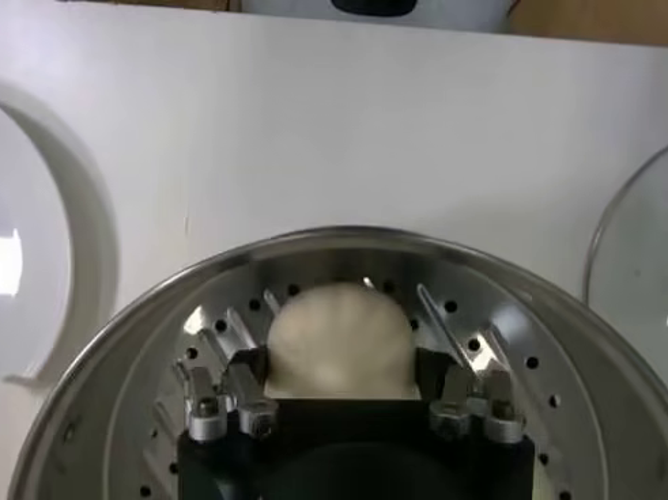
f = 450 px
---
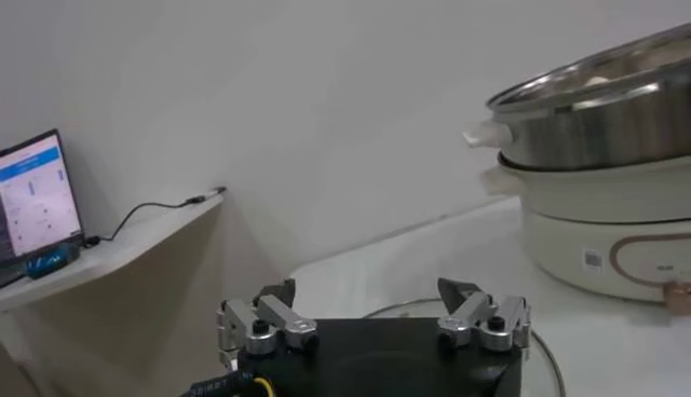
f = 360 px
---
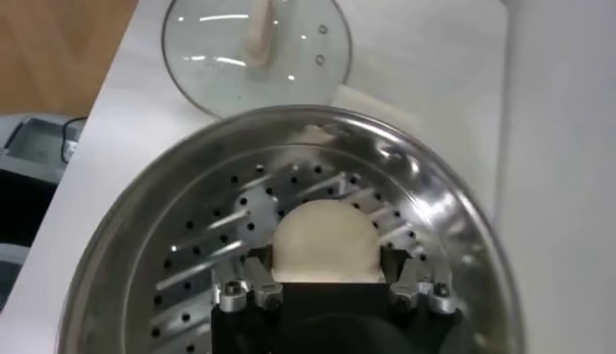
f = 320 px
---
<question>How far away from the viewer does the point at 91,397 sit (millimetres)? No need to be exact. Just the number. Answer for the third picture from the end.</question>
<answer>208</answer>
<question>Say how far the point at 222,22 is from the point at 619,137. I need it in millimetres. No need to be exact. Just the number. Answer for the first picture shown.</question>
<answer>356</answer>
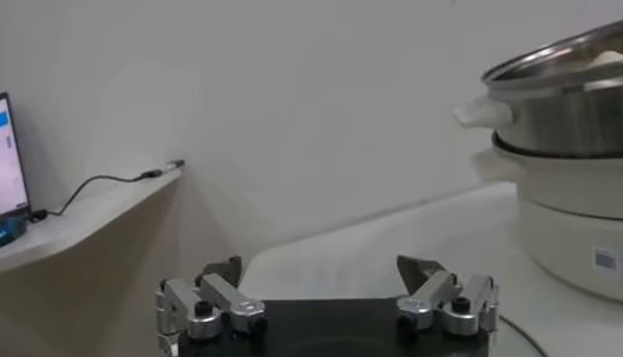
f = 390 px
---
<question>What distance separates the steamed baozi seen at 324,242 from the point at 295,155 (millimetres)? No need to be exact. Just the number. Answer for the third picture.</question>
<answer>88</answer>
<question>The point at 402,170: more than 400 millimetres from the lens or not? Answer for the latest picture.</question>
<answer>yes</answer>
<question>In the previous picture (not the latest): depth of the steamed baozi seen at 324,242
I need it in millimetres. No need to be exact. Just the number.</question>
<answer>232</answer>
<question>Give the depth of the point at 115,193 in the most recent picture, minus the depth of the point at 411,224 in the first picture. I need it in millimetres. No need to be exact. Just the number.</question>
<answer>271</answer>
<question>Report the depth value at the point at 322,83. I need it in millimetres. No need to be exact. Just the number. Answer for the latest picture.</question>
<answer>702</answer>
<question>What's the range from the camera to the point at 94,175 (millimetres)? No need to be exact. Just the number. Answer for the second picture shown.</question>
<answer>787</answer>
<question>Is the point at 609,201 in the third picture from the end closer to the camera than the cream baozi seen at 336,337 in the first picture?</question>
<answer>no</answer>
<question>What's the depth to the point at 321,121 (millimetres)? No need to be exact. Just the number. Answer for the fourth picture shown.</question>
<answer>722</answer>
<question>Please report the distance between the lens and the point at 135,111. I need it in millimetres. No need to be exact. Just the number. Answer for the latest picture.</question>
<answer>744</answer>
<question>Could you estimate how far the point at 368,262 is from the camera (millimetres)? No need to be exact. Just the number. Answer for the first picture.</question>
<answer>242</answer>
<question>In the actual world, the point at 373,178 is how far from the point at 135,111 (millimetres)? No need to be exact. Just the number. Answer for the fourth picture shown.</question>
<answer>480</answer>
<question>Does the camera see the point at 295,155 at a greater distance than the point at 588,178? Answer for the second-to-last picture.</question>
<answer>no</answer>
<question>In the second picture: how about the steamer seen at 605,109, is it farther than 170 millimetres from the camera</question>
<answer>yes</answer>
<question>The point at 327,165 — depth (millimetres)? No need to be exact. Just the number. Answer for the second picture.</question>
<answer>742</answer>
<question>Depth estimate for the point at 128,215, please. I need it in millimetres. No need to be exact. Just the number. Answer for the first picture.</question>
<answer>394</answer>
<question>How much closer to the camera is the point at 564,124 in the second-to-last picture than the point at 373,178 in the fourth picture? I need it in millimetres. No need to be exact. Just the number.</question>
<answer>332</answer>
